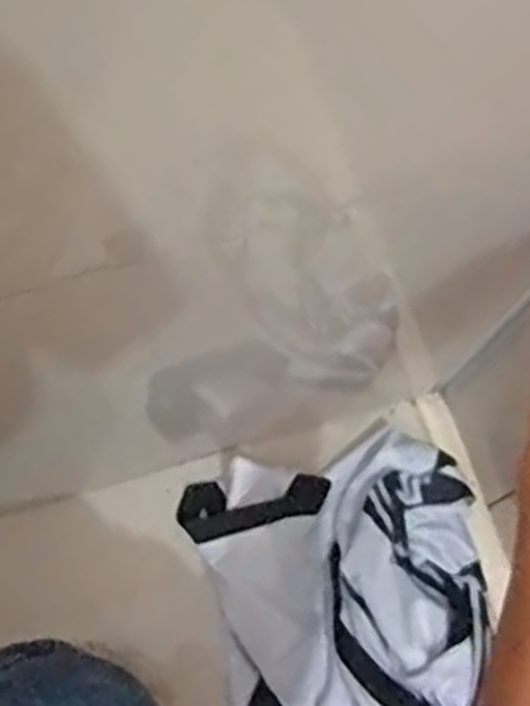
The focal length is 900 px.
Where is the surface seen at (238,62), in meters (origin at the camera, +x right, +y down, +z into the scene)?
(-0.017, -0.188, 0.581)

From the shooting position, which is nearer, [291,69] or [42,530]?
[291,69]

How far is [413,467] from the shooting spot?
2.244 ft

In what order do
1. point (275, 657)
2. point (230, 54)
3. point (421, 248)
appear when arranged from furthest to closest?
point (421, 248)
point (275, 657)
point (230, 54)

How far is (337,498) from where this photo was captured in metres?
0.69

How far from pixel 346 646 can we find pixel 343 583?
0.04 meters

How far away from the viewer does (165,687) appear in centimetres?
67.8

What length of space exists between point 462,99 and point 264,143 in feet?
0.48

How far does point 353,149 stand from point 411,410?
0.21 metres

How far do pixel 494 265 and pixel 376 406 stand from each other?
0.14 metres

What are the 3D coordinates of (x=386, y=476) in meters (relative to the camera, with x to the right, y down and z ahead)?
(0.089, 0.092, 0.680)

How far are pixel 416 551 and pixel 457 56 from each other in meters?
0.35

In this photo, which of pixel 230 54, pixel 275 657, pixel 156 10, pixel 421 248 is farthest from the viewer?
pixel 421 248

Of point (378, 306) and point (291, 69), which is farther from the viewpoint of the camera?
point (378, 306)

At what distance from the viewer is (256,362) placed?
0.71m

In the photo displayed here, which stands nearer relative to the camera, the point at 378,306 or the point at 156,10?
the point at 156,10

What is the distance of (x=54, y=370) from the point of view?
26.03 inches

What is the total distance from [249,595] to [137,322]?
8.50 inches

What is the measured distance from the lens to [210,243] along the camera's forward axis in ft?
2.20

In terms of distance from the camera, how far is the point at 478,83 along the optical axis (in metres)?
0.65

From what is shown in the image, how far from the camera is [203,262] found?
2.220 feet

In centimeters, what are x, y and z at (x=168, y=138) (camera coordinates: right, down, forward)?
(-6.5, -14.6, 60.9)

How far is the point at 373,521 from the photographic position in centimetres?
65.4
